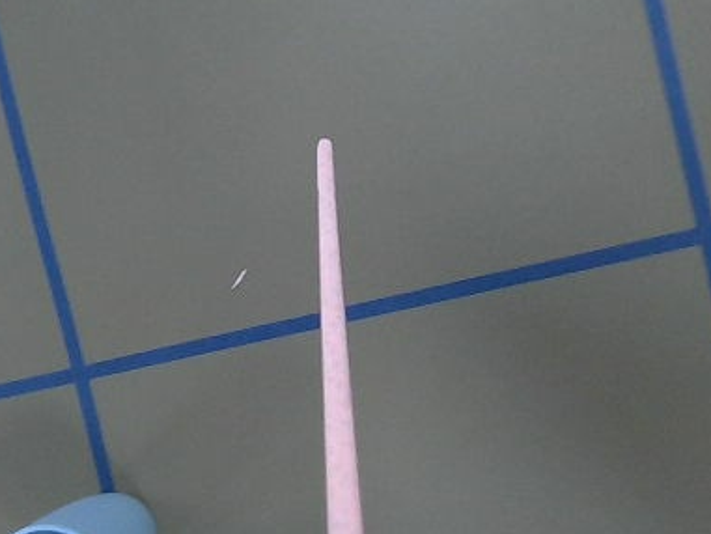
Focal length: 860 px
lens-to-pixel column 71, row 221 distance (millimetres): 549
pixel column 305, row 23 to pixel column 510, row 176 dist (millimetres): 155
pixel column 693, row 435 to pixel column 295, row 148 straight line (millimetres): 288
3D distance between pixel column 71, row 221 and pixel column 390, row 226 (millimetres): 207
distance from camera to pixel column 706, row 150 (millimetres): 511
